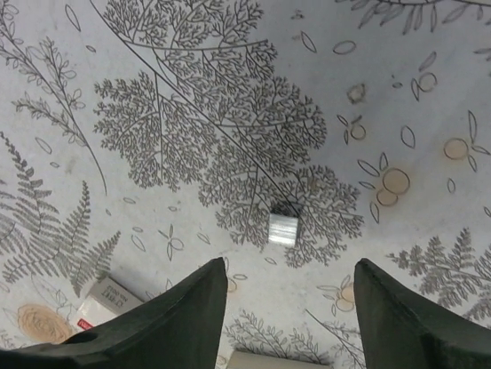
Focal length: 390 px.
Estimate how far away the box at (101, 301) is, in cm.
19.5
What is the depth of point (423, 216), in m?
0.15
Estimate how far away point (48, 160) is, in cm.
17.4
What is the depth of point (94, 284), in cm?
20.9
